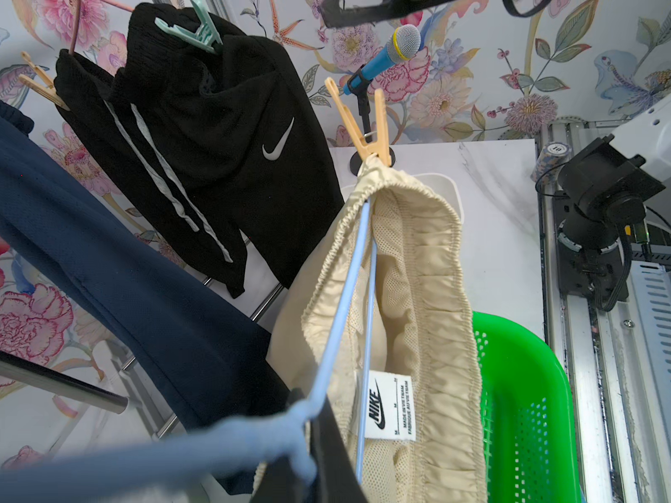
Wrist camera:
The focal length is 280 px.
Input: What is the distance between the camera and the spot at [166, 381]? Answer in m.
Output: 0.246 m
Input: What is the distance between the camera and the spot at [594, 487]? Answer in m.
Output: 0.323 m
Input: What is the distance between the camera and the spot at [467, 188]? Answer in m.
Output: 0.609 m
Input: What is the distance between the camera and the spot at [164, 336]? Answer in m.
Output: 0.237 m
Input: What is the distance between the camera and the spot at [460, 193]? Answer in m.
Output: 0.606 m
